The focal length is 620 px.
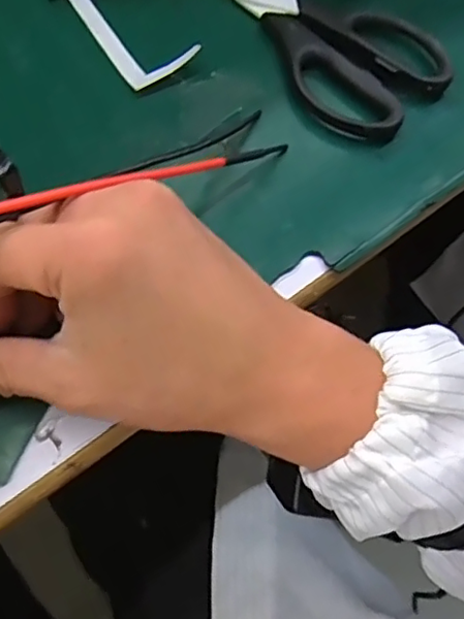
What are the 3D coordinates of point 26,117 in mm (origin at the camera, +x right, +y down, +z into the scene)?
(-100, -94, 299)

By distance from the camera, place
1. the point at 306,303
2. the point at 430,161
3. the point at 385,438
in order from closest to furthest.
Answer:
the point at 385,438 < the point at 306,303 < the point at 430,161

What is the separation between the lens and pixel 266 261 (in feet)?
0.912

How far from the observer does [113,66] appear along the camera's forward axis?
1.035ft

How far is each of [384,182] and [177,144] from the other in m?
0.103

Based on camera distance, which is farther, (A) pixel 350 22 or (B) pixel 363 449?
(A) pixel 350 22

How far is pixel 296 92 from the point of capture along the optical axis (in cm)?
31.7

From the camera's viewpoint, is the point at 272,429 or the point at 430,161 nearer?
the point at 272,429

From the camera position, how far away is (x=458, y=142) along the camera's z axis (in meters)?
0.315

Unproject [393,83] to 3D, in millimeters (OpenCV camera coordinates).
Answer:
(84, -118, 323)

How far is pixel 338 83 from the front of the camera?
320mm

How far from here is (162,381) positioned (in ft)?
0.649

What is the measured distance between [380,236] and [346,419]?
10.6cm

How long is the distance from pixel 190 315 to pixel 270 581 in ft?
0.813

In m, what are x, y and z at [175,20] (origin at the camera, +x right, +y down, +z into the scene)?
(-0.031, -0.159, 0.334)

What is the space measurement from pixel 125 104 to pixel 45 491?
18.7cm

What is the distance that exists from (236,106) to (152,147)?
5.0 centimetres

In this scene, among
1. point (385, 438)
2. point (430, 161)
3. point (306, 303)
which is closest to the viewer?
point (385, 438)

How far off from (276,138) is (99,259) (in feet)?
0.517

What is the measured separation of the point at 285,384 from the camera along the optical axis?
0.208m

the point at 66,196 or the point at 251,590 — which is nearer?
the point at 66,196

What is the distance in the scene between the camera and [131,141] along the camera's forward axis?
0.982 ft

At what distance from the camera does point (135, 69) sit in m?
0.315
